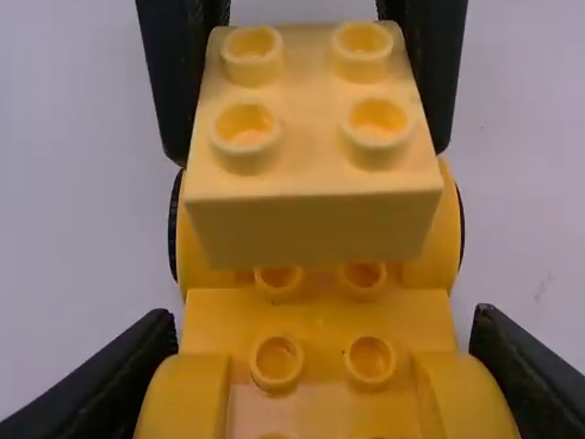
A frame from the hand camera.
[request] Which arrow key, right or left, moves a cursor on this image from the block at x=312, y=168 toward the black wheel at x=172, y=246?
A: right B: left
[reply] B
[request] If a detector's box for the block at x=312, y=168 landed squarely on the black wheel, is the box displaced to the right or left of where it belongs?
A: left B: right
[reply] A
